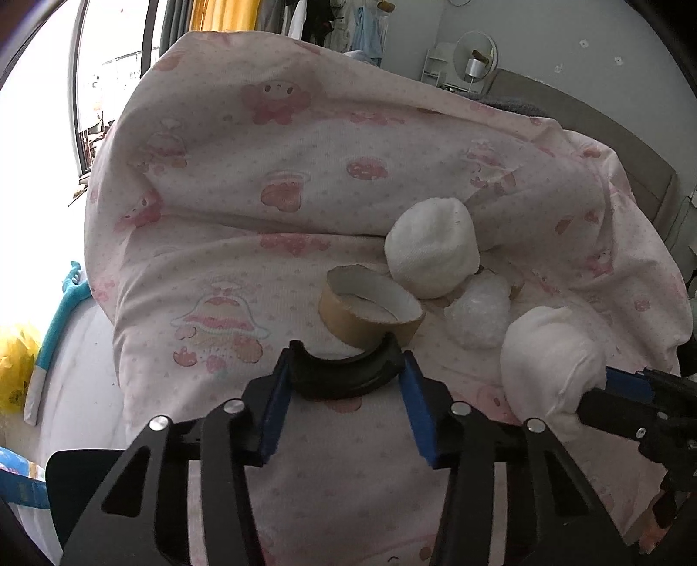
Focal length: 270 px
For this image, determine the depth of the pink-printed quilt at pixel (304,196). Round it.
0.18 m

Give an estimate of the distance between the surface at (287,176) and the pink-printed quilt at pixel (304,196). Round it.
0.02 m

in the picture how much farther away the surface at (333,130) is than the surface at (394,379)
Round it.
0.07 m

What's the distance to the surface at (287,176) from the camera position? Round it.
0.18 m

